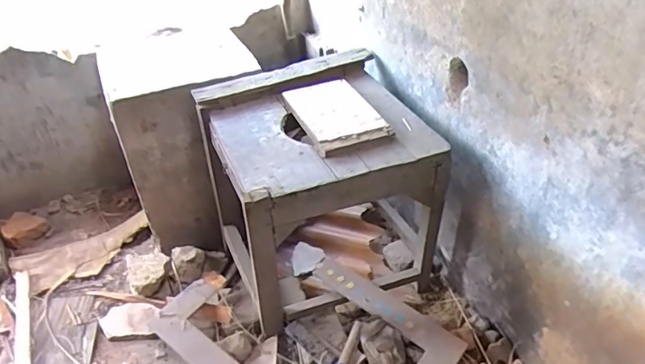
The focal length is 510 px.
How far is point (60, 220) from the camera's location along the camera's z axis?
149.9cm

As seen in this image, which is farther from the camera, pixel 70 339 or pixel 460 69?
pixel 70 339

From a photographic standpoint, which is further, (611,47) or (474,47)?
(474,47)

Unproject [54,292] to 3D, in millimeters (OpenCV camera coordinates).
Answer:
(-663, 274, 1253)

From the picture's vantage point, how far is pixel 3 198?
4.829 feet

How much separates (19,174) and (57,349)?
639 millimetres

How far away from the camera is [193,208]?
132.3 cm

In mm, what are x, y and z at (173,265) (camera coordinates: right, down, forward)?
(-369, 207, 1258)

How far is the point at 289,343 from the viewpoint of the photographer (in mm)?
1150

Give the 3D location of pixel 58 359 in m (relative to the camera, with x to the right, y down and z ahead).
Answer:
(-0.569, 0.382, 1.092)

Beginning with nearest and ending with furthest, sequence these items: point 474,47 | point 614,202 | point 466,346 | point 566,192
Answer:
point 614,202 → point 566,192 → point 474,47 → point 466,346

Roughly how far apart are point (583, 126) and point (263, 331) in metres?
0.760

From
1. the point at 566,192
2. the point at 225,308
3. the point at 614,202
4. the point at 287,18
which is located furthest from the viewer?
the point at 287,18

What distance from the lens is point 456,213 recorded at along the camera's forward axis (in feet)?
3.727

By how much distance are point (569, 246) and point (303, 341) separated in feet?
1.818

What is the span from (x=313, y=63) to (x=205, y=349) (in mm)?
696

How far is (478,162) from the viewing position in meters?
1.011

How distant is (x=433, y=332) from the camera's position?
42.08 inches

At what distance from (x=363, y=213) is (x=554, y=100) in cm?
68.1

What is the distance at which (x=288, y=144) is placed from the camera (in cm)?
101.5

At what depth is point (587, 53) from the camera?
0.710 meters

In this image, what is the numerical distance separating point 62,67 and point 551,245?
129.0 centimetres
